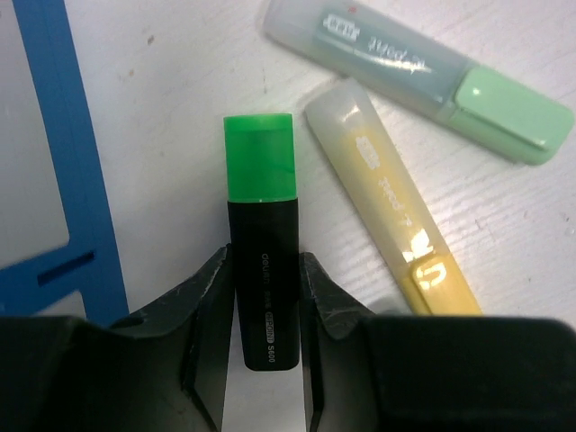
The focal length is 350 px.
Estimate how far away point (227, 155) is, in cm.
13.2
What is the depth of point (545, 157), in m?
0.13
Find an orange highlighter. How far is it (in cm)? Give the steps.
Position in the image: (345, 121)
Edges: (365, 223), (419, 194)
Apparent size = √((419 − 365)² + (223 − 194)²) = 61 px
Physical size ≈ 2.4 cm
Depth = focal length × physical size / apparent size = 350 × 2.4 / 61 = 13.8 cm
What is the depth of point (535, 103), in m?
0.12
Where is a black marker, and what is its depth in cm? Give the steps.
Position in the image: (263, 202)
Edges: (258, 115), (270, 370)
Apparent size = √((270 − 258)² + (370 − 115)²) = 255 px
Physical size ≈ 10.2 cm
Depth = focal length × physical size / apparent size = 350 × 10.2 / 255 = 14.0 cm
